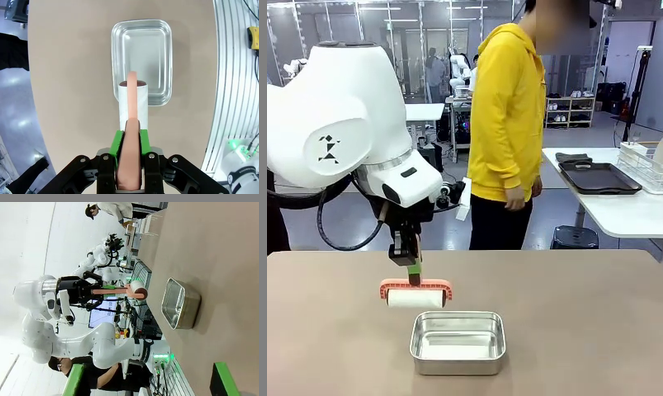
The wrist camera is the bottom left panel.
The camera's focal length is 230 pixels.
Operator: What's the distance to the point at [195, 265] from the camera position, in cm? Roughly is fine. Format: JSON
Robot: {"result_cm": 71}
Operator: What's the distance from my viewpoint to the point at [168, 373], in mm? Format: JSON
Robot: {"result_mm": 1163}
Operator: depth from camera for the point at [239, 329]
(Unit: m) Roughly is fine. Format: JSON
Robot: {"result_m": 0.44}
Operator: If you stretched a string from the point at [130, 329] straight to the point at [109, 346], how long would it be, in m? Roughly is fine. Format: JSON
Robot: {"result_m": 1.34}
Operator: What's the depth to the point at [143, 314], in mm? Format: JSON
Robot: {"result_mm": 2305}
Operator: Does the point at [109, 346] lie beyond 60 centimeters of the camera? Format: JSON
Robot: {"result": true}
